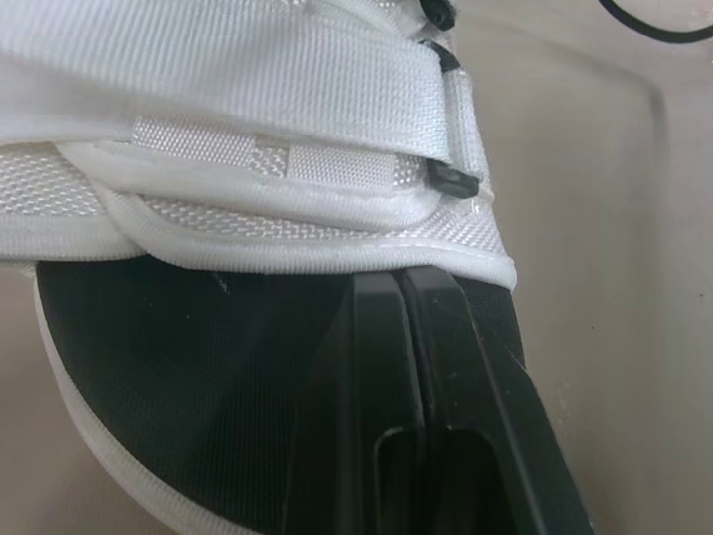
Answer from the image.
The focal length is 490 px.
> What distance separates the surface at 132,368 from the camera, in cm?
8.8 cm
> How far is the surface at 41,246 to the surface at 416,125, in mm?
73 mm
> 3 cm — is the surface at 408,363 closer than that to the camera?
no
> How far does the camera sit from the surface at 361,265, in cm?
8.9 cm
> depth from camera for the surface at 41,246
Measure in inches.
3.5 in
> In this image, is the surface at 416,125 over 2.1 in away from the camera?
yes
